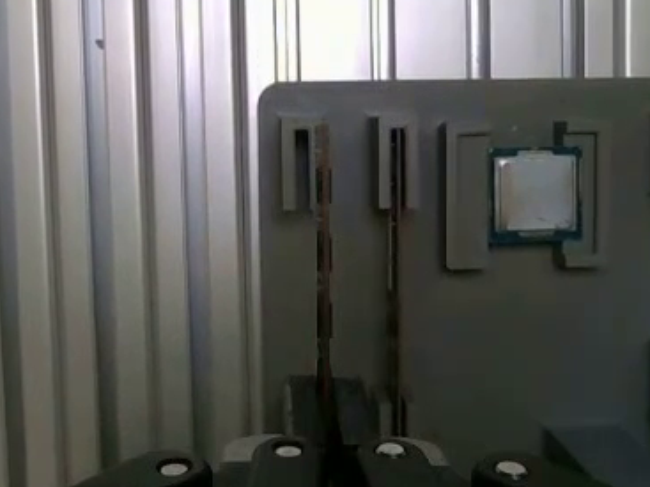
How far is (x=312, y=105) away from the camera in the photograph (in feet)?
0.903

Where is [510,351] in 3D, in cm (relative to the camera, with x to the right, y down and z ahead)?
(7.5, 4.4, 29.6)

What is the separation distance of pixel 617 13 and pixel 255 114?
0.153 m

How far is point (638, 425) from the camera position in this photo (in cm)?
30.5

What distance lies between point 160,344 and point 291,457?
0.183 meters

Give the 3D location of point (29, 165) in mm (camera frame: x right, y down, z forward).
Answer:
(-121, -32, 277)

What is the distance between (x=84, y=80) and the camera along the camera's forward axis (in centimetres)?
27.4

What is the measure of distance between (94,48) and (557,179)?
0.191 m

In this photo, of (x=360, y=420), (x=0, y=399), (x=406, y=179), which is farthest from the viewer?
(x=0, y=399)

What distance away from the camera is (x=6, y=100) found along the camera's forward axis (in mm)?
273

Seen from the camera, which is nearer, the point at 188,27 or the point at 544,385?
the point at 188,27

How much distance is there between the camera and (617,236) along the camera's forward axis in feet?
0.960

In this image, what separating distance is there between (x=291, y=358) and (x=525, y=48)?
158 mm

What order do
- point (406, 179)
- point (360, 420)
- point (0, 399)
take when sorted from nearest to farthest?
point (360, 420)
point (406, 179)
point (0, 399)

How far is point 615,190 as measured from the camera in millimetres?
290

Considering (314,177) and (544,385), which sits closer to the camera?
(314,177)

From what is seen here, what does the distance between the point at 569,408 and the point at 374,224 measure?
0.367 feet

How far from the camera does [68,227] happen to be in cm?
28.2

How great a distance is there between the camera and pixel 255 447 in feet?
0.410

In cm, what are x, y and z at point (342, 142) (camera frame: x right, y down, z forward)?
(0.7, -4.0, 27.8)

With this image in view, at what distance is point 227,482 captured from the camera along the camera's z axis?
0.116 meters

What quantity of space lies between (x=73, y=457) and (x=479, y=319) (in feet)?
0.587

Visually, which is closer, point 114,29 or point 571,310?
point 114,29
